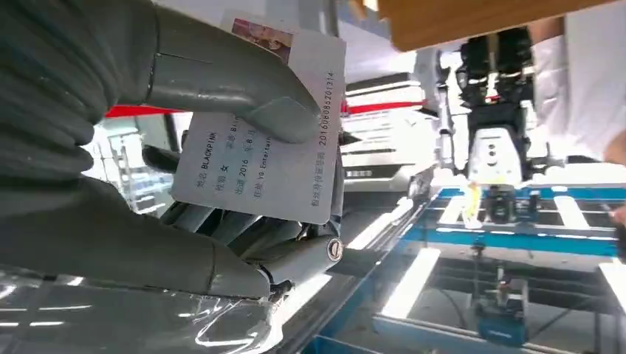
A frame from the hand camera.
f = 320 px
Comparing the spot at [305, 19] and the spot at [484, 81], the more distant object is the spot at [484, 81].
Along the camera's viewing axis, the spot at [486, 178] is 6 feet out.
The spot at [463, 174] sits 7 feet from the camera.
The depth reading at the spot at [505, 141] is 6 feet.
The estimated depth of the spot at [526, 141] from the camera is 6 feet.
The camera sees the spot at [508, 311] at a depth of 7 feet.
